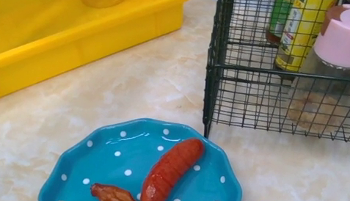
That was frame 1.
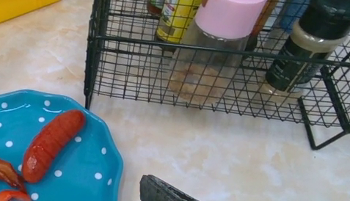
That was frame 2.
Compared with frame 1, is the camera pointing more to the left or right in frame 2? right
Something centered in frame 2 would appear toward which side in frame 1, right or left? right
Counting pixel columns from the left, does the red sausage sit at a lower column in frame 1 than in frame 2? no
